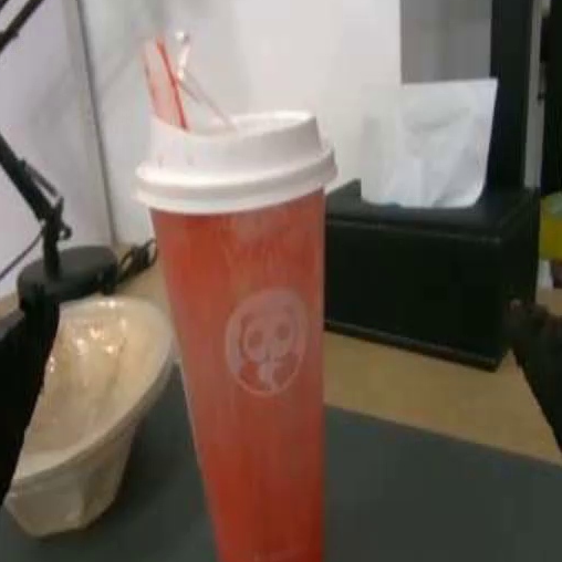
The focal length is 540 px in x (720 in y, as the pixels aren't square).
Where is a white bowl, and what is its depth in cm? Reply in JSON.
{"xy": [110, 362], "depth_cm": 46.1}
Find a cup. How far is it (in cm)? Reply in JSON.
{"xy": [235, 196], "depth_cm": 20.5}
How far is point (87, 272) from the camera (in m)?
0.751
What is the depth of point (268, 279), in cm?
21.6
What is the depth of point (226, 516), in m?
0.262
